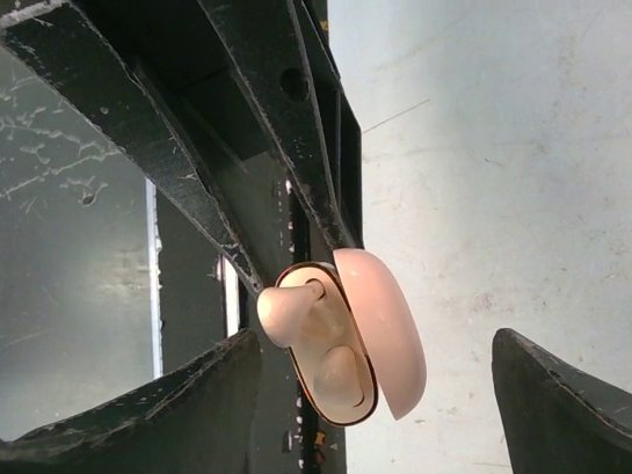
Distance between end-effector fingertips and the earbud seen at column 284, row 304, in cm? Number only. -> 2.9
